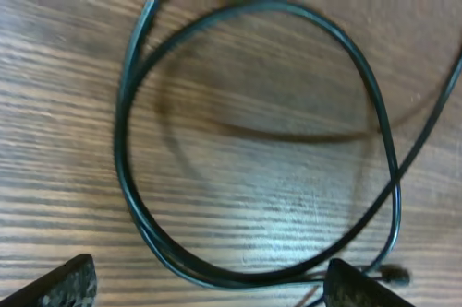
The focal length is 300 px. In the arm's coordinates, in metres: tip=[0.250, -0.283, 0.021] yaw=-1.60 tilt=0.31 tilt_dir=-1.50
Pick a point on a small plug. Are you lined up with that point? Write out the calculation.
Small plug: at (394, 273)
Where the gripper would land: (186, 215)
Gap right in the picture ≈ 0.133 m
Gap up in the picture ≈ -0.069 m
Picture right, in the arm's axes = (cos(yaw), sin(yaw)) = (cos(-1.60), sin(-1.60)) = (-0.029, -1.000)
Picture up, in the arm's axes = (-sin(yaw), cos(yaw)) = (1.000, -0.029)
Move = gap right × picture right + gap up × picture up = 0.133 × (-0.029, -1.000) + (-0.069) × (1.000, -0.029) = (-0.073, -0.131) m
Goal = tip + move = (0.250, -0.283) + (-0.073, -0.131) = (0.177, -0.414) m
Distance to move = √((-0.073)² + (-0.131)²) = 0.150 m
Lined up (within 0.02 m)? 0.150 ≥ 0.02, so no
